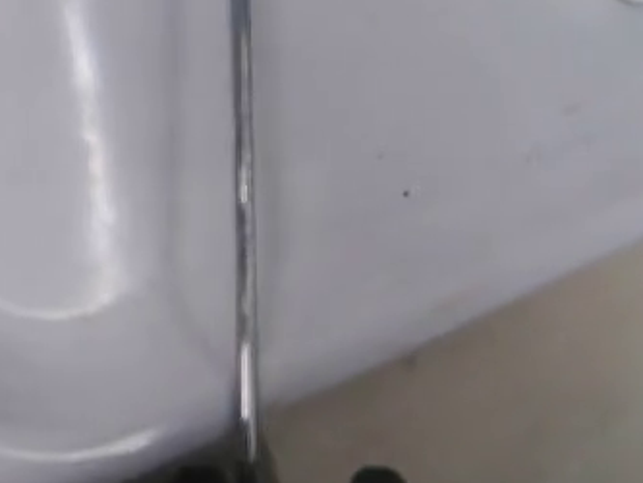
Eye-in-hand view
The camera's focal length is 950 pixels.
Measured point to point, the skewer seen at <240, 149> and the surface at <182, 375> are 3.1 cm apart.
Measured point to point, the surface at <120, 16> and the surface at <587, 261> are 8.9 cm apart.
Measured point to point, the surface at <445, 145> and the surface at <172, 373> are 5.8 cm apart.
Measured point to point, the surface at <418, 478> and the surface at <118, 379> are 5.4 cm apart.
